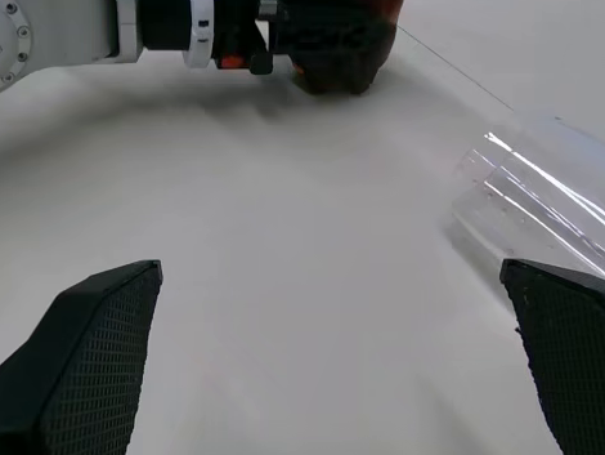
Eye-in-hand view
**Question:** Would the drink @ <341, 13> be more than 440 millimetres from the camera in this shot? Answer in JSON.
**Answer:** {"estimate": false}

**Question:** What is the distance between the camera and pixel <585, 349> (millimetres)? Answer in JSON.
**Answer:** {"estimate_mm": 77}

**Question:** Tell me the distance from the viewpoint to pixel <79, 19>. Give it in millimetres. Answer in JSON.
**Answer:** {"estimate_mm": 236}

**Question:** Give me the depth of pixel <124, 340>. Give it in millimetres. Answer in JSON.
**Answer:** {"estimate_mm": 81}

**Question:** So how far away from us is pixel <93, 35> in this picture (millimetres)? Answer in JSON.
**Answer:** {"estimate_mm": 244}

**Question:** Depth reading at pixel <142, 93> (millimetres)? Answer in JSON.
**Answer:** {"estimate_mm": 307}

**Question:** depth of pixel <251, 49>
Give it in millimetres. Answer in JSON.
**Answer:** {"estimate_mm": 270}

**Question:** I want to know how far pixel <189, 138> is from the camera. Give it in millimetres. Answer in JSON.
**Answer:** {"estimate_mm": 286}

